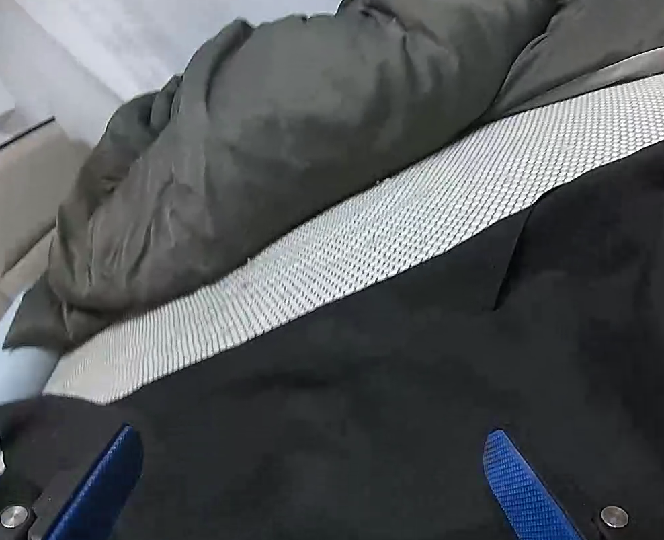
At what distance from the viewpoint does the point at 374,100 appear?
49.3cm

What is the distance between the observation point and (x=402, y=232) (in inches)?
15.80

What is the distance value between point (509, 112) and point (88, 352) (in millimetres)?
868

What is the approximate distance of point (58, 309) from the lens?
0.835 meters

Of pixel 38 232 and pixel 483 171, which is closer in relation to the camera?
pixel 483 171

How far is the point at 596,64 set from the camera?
1.366ft

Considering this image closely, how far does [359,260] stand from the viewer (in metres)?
0.411

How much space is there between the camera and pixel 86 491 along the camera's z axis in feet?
0.227

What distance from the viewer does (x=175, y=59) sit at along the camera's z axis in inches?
62.11

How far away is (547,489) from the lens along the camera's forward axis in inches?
2.82

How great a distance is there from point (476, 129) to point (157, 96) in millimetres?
862

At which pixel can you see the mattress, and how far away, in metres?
(294, 280), 0.471 metres

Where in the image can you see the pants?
[429,355]

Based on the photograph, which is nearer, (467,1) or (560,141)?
(560,141)

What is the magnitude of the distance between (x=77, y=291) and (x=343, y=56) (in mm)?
672

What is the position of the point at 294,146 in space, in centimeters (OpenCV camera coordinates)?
(-4.7, -16.2, 52.9)

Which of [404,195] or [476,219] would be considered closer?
[476,219]

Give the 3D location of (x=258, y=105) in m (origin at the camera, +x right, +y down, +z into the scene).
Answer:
(-0.098, -0.228, 0.538)

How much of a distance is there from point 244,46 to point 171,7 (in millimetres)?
1259
